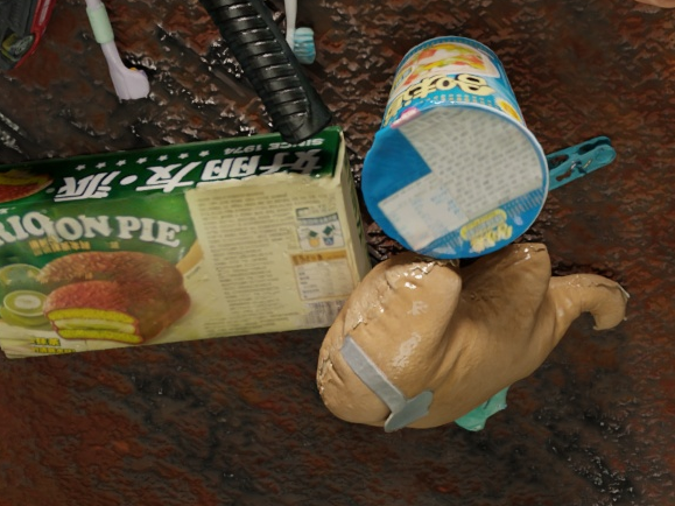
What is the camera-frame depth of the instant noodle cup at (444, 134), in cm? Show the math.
Edges: (455, 36), (455, 258)
Actual span across the line of sight ~ 12.5 cm
Span in the image = 258 - 36 = 222 px
Focal length ~ 1070 px
Depth = focal length * actual span / span in the image = 1070 * 12.5 / 222 = 60.2 cm
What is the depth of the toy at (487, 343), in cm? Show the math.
Edges: (345, 421), (595, 273)
Actual span across the line of sight ~ 18.3 cm
Span in the image = sqrt((595 - 345)**2 + (421 - 273)**2) = 291 px
Depth = focal length * actual span / span in the image = 1070 * 18.3 / 291 = 67.3 cm
